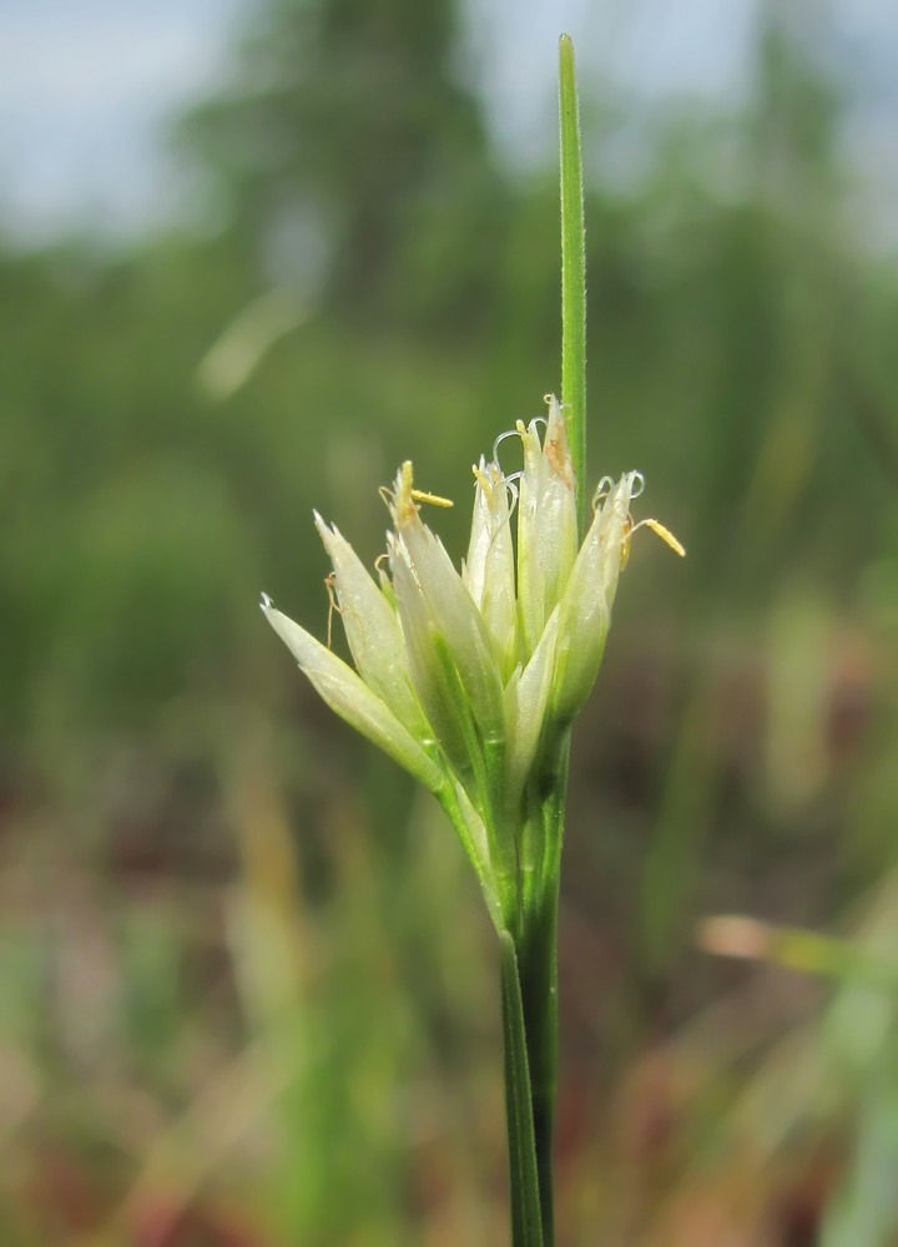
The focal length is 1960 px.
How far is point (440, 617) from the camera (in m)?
0.04
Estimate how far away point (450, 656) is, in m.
0.04
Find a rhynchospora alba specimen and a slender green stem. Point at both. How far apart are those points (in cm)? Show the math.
Rhynchospora alba specimen: at (479, 641), depth ≈ 3.9 cm
Slender green stem: at (574, 271), depth ≈ 3.6 cm
Difference across the image ≈ 0.7 cm
Depth difference = 3.9 - 3.6 = 0.3 cm
Distance = √(difference across the image² + depth difference²) = √(0.7² + 0.3²) = 0.8 cm
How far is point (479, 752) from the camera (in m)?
0.04
